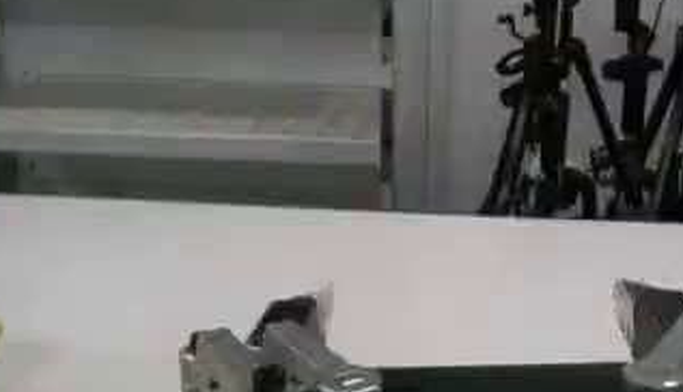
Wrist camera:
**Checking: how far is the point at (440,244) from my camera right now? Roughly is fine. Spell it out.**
sixty centimetres

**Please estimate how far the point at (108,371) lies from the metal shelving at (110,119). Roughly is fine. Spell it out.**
ninety-two centimetres

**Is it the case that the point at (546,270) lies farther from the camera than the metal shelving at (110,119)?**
no

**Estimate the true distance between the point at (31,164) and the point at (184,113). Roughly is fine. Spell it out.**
fifty-one centimetres

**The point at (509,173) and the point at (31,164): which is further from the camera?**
the point at (31,164)

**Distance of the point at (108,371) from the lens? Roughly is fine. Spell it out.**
forty-five centimetres

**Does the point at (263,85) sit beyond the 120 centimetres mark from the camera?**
yes

